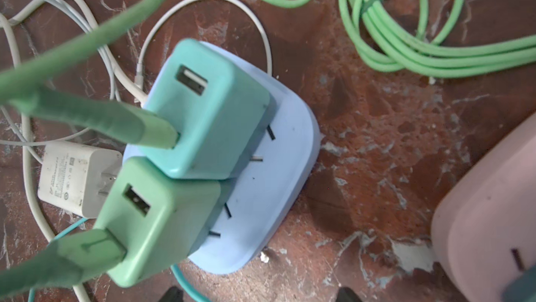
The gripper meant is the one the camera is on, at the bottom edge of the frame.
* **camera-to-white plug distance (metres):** 0.18
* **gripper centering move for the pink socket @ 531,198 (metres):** right by 0.09 / up by 0.04
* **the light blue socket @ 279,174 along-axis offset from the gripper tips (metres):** 0.04
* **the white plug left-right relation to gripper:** left
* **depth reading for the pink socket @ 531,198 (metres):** 0.09
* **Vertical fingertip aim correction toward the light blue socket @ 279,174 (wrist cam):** up
